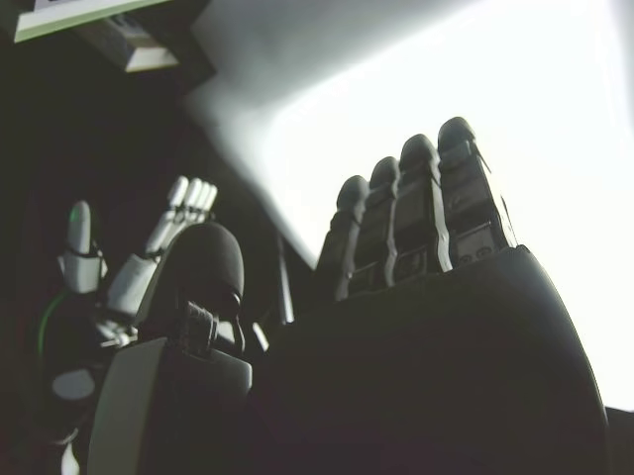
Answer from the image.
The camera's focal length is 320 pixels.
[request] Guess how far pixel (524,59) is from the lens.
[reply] Looking through the camera, pixel (524,59) is about 0.359 metres away.
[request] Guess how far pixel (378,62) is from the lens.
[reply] Looking through the camera, pixel (378,62) is about 0.430 metres away.
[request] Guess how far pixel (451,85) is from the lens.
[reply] Looking through the camera, pixel (451,85) is about 0.410 metres away.
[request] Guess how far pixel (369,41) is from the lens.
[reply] Looking through the camera, pixel (369,41) is about 0.416 metres away.
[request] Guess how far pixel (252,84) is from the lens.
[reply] Looking through the camera, pixel (252,84) is about 0.540 metres away.
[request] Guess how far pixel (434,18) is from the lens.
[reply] Looking through the camera, pixel (434,18) is about 0.369 metres away.
